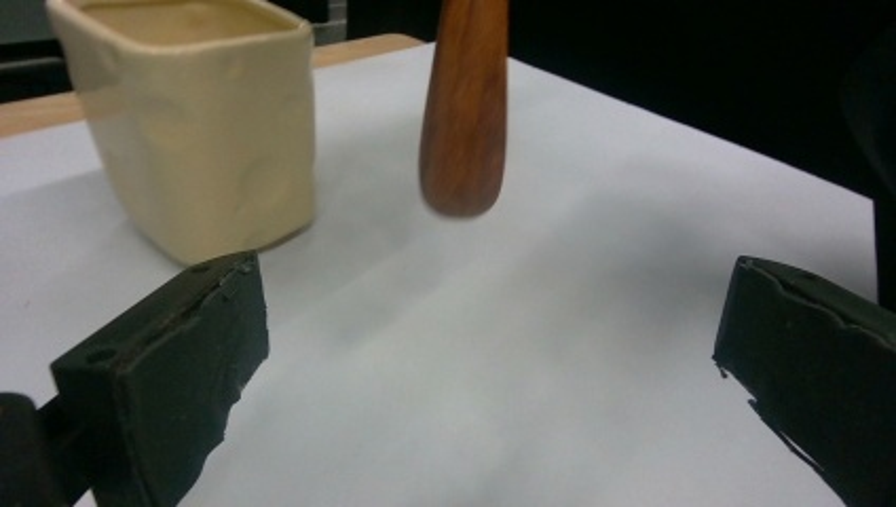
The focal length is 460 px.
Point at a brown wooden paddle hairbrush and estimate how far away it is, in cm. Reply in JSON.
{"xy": [465, 121], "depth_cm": 15.0}
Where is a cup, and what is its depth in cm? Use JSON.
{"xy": [191, 68], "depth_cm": 16.7}
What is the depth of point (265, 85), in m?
0.194
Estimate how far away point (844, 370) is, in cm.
6.5
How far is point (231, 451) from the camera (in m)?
0.169
